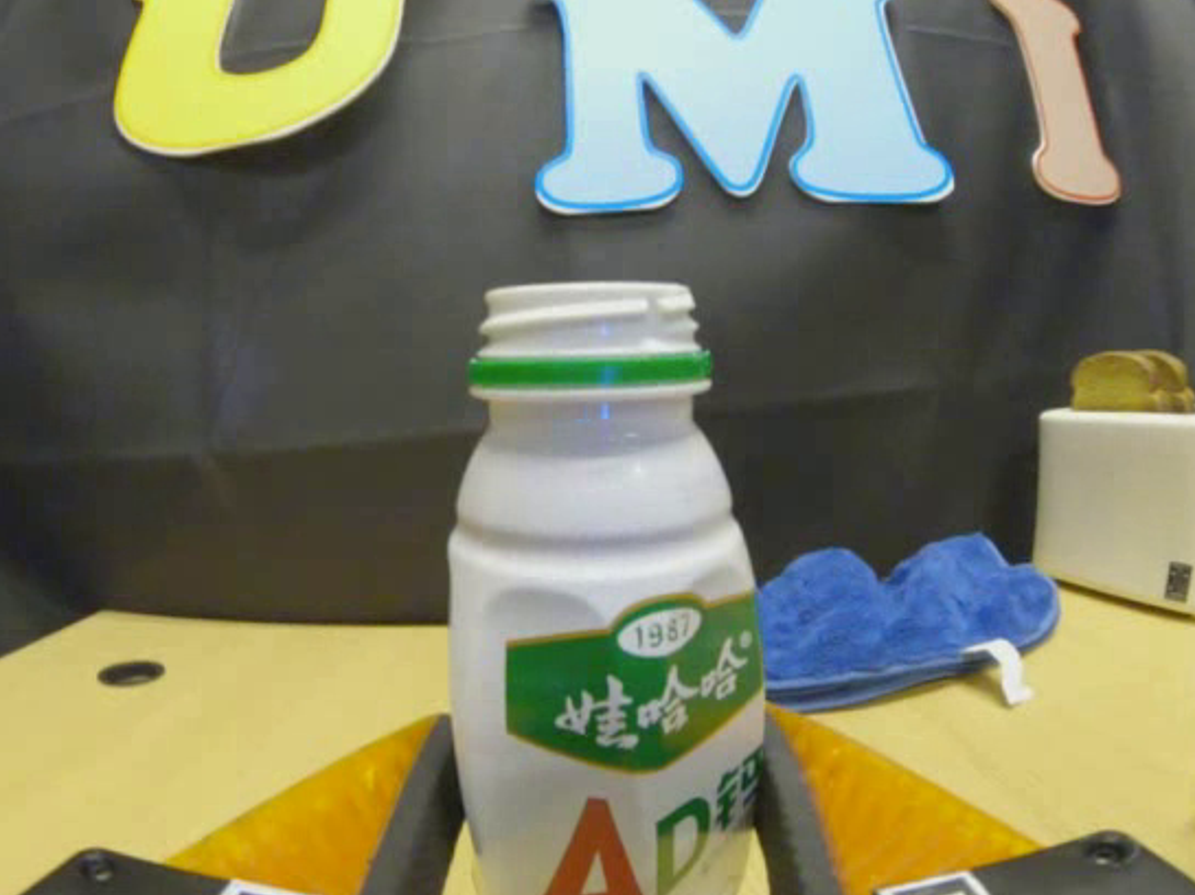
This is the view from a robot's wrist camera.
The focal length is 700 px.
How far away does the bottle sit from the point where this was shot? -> about 94mm
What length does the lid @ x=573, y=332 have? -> about 32mm
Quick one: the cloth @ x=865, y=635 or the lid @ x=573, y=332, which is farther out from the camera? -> the cloth
